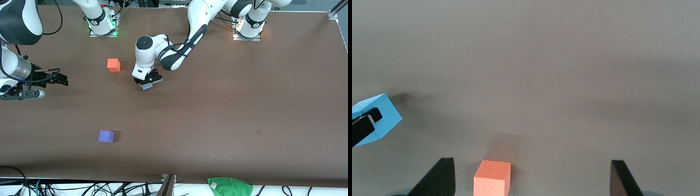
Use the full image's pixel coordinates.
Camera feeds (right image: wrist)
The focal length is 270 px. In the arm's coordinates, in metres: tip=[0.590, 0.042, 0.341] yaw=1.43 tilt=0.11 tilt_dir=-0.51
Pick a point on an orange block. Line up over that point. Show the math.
Orange block: at (493, 184)
Going straight down, the gripper lands at: (552, 60)
Error right in the image: about -0.113 m
Error up in the image: about -0.230 m
Image right, in the arm's axes = (cos(yaw), sin(yaw)) = (cos(1.43), sin(1.43)) = (0.140, 0.990)
Image up, in the arm's axes = (-sin(yaw), cos(yaw)) = (-0.990, 0.140)
Move = error right * image right + error up * image up = -0.113 * (0.140, 0.990) + (-0.230) * (-0.990, 0.140) = (0.212, -0.144) m
Target = tip + move = (0.590, 0.042) + (0.212, -0.144) = (0.802, -0.102) m
Length of the move = sqrt(0.212^2 + (-0.144)^2) = 0.256 m
Lined up to begin with (within 0.02 m)? 0.256 >= 0.02, so no
